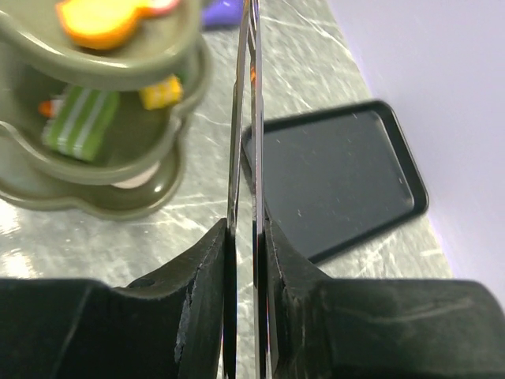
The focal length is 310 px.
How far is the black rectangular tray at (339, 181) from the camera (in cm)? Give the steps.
Real size ≈ 24.2 cm
Edge pixels: (309, 113), (363, 240)
Apparent size = √((363 - 309)² + (240 - 113)²) = 138 px
Depth = focal length · real size / apparent size = 310 · 24.2 / 138 = 54.4 cm
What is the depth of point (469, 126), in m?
0.513
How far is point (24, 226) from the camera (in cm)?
35.8
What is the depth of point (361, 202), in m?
0.562
